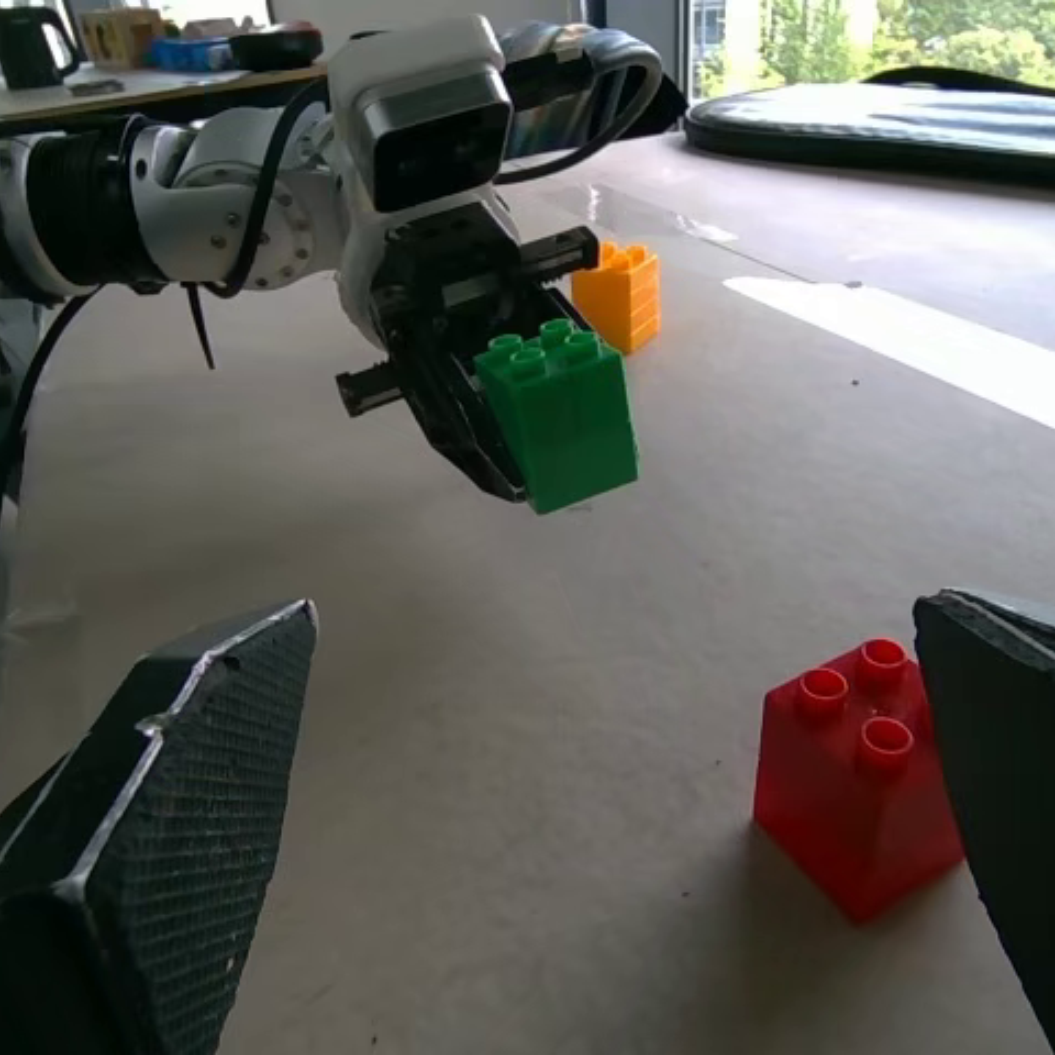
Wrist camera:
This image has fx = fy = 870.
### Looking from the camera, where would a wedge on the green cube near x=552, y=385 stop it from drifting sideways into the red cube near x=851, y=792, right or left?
right

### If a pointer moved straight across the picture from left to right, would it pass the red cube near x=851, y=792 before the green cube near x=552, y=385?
no

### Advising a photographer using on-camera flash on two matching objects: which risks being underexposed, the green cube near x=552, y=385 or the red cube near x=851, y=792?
the green cube

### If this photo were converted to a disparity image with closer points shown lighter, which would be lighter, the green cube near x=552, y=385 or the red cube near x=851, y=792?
the red cube

